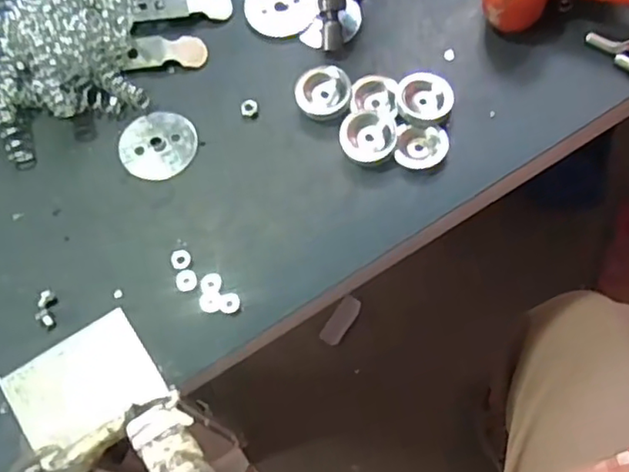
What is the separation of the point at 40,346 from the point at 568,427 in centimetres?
39.5

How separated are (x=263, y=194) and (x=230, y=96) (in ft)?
0.241

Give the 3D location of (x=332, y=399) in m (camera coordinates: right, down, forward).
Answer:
(0.030, 0.243, 0.887)

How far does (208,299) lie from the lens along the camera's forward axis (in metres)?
0.361

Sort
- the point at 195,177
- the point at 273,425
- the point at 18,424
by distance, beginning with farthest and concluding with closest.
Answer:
the point at 273,425 > the point at 195,177 > the point at 18,424

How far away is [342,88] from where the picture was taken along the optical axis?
40.3 cm

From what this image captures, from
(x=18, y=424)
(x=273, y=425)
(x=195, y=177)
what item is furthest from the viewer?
(x=273, y=425)

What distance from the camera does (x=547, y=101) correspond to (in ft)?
1.287

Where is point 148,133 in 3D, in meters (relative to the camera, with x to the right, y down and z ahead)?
(-0.098, -0.060, 0.412)

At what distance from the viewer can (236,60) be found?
0.431 m

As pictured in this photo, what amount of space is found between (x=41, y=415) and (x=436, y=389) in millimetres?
660

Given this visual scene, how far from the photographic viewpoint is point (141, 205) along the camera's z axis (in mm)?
393

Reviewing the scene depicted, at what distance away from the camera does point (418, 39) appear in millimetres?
425

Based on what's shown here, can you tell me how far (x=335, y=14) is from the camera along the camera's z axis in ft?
1.356

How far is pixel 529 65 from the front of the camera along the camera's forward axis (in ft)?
1.341

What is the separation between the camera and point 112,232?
1.273 ft

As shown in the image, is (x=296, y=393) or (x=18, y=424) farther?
(x=296, y=393)

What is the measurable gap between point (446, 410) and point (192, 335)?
637 millimetres

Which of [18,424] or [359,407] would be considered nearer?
[18,424]

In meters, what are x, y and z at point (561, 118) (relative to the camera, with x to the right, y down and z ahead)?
(0.161, -0.075, 0.384)

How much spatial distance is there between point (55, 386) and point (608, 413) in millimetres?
400

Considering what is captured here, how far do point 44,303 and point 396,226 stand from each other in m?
0.204

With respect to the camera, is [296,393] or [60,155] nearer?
[60,155]
